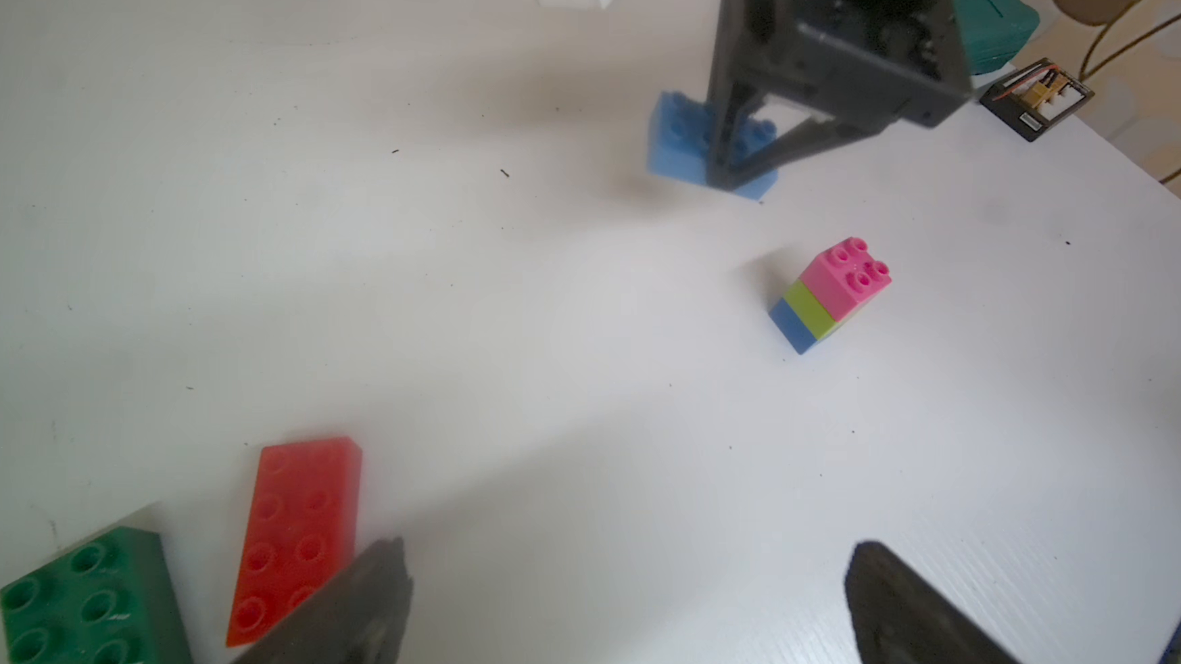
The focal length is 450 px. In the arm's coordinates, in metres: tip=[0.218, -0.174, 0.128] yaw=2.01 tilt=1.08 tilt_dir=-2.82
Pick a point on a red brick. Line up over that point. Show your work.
Red brick: at (297, 537)
Where the gripper would land: (571, 601)
Offset right in the image ≈ -0.106 m
Offset up in the image ≈ 0.018 m
Image right, in the arm's axes = (cos(yaw), sin(yaw)) = (cos(2.01), sin(2.01)) = (-0.425, 0.905)
Image up, in the arm's axes = (-sin(yaw), cos(yaw)) = (-0.905, -0.425)
Move = offset right × image right + offset up × image up = -0.106 × (-0.425, 0.905) + 0.018 × (-0.905, -0.425) = (0.029, -0.104) m
Target = tip + move = (0.218, -0.174) + (0.029, -0.104) = (0.247, -0.278) m
Length of the move = √(0.029² + (-0.104)²) = 0.108 m
Already lined up (within 0.02 m)? 0.108 ≥ 0.02, so no
